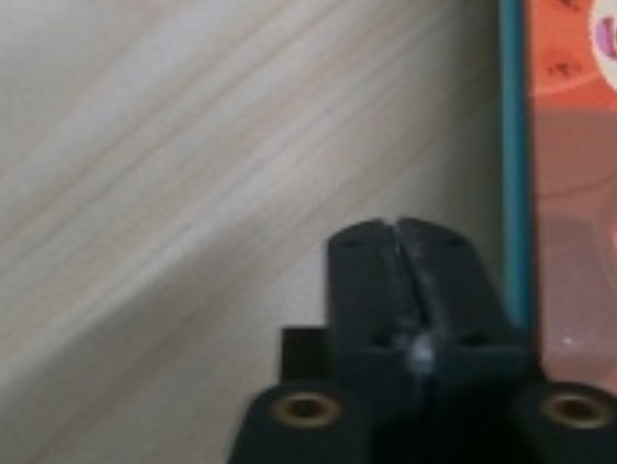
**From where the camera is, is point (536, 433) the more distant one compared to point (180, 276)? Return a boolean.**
false

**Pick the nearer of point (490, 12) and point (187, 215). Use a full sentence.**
Weighing point (490, 12) against point (187, 215) for camera distance, the nearer is point (187, 215).

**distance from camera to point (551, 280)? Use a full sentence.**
Measured from the camera, point (551, 280) is 10.9 cm away.

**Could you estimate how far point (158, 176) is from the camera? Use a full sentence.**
The camera is separated from point (158, 176) by 13.1 cm.

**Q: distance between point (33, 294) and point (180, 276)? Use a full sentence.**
Measured point to point, point (33, 294) and point (180, 276) are 2.3 cm apart.

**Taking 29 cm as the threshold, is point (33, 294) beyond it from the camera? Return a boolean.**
false

